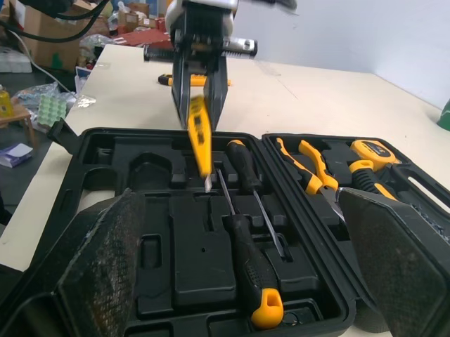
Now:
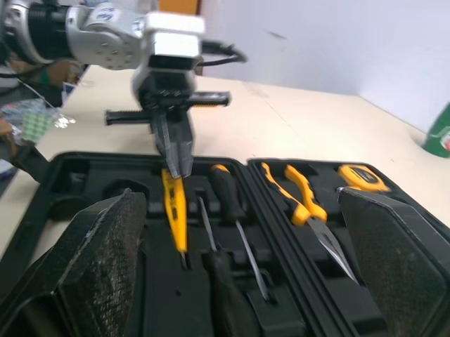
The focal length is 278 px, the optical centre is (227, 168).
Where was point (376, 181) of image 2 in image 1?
[388, 155]
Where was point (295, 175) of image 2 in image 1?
[309, 149]
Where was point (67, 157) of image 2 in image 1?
[94, 133]
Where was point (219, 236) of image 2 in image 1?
[237, 203]
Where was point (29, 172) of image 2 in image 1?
[63, 145]
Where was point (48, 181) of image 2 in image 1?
[80, 154]
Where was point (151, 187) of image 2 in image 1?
[173, 160]
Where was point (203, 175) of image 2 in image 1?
[221, 150]
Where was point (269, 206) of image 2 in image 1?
[284, 176]
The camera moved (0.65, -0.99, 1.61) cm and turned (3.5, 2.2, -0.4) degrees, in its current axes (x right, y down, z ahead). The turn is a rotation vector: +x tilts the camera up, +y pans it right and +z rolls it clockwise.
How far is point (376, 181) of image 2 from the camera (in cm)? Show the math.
Same point in image 1: (388, 155)
Lens distortion: small
With the camera's turn undone = (388, 155) rotated by (-3.5, -2.2, 0.4) degrees = (374, 173)
Shift in y = 173 - 181 = -8 px, too small to triangulate
Estimated depth: about 33.5 cm
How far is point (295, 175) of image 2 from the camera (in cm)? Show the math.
Same point in image 1: (309, 149)
Lens distortion: small
With the camera's turn undone = (309, 149) rotated by (-3.5, -2.2, 0.4) degrees = (297, 167)
Shift in y = 167 - 175 = -8 px, too small to triangulate
Estimated depth: about 31.8 cm
